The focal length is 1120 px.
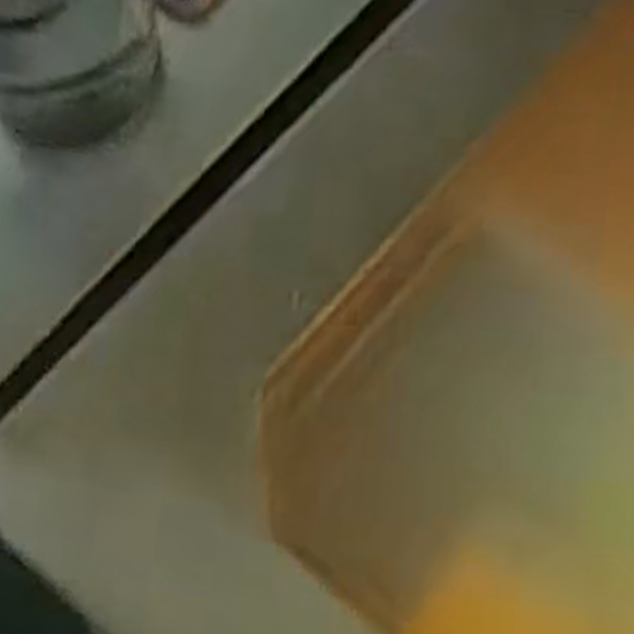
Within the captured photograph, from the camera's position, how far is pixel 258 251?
509mm

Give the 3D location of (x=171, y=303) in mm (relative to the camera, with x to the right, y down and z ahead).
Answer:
(-65, -6, 500)

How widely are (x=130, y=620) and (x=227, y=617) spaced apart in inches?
1.65

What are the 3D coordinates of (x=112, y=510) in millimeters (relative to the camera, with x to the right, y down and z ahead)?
(-88, 82, 482)

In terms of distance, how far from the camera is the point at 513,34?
1.861ft

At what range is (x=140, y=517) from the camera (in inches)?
19.11

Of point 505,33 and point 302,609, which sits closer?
point 302,609

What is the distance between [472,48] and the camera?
55.1 cm

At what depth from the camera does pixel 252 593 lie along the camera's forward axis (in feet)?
1.623

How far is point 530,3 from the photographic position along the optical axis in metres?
0.574

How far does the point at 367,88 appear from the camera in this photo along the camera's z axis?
0.524 meters

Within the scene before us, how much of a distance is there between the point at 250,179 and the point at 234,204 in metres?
0.015

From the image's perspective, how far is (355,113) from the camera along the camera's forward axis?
1.711 ft

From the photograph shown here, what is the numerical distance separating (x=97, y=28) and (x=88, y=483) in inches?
7.60

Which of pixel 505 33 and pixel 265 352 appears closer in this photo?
pixel 265 352

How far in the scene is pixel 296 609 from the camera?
497mm

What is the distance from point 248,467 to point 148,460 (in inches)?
1.74

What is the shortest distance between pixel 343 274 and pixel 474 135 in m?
0.101

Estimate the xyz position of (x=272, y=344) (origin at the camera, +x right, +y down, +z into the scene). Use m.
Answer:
(-0.020, 0.012, 0.504)

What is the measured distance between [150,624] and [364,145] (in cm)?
23.2
